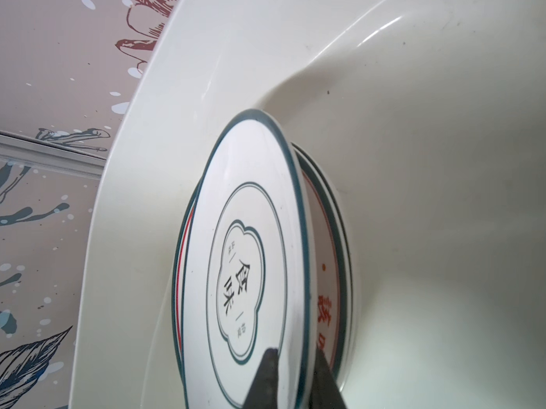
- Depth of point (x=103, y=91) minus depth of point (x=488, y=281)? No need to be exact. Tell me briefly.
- The front-to-back separation from point (x=488, y=281) back to point (x=103, y=91) is 11 inches.
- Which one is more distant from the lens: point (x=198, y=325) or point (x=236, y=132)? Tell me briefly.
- Of the two, point (x=198, y=325) and point (x=236, y=132), the farther is point (x=198, y=325).
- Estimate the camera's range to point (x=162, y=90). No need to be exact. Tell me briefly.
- The depth of point (x=162, y=90) is 7 inches.
